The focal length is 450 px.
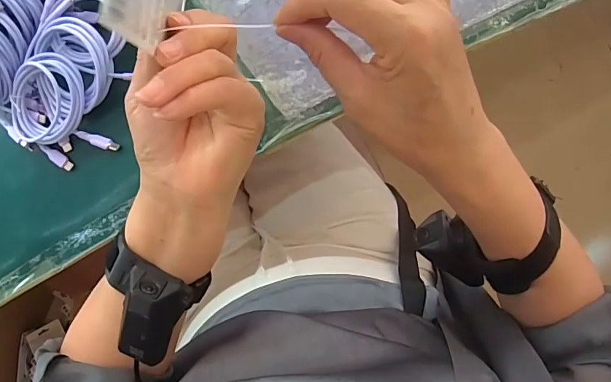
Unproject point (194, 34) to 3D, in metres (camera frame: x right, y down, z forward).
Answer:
(-0.054, -0.082, 0.219)

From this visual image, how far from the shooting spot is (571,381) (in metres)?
0.238

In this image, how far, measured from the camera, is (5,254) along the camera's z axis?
383 mm

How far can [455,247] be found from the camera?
11.74 inches

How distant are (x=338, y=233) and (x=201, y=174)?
25.5 cm

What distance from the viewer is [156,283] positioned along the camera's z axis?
0.236 meters

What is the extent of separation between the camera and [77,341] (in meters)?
0.303

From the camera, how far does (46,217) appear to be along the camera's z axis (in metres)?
0.376

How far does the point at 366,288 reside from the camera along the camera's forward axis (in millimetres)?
404

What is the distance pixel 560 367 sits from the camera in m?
0.254

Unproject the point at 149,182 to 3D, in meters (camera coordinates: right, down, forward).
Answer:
(-0.092, -0.006, 0.256)

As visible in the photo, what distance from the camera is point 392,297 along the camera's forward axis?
40.5 centimetres

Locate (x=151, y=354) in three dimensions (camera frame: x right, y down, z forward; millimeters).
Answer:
(-95, 103, 257)
